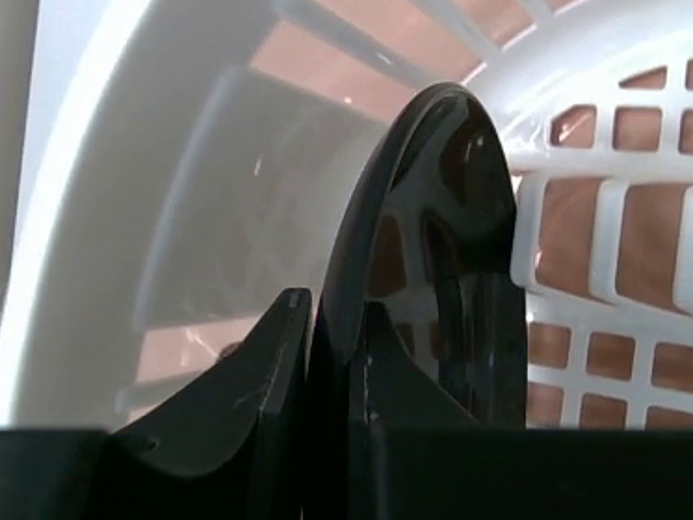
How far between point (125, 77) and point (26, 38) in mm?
290

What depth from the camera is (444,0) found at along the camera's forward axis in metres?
0.195

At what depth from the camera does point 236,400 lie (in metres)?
0.091

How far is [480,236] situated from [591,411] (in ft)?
0.304

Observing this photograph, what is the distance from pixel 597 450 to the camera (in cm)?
3.4

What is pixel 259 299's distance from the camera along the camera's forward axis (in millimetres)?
228

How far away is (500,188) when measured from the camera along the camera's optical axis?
0.213 metres

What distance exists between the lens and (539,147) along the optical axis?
264 millimetres

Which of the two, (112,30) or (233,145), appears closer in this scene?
(112,30)

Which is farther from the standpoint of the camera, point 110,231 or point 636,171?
point 636,171

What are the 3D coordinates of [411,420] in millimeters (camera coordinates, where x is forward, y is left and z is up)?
(83, -7, -18)

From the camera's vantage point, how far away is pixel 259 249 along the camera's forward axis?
216mm

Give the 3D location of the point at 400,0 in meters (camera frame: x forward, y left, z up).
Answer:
(0.186, -0.014, 0.067)

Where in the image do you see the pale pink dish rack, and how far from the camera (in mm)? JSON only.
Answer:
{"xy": [143, 149], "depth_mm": 166}

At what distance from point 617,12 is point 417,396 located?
19.3 centimetres

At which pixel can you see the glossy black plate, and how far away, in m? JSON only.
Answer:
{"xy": [439, 205], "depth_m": 0.179}

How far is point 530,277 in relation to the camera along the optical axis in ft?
0.739

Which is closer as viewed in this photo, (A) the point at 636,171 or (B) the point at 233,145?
(B) the point at 233,145

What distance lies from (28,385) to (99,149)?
55mm
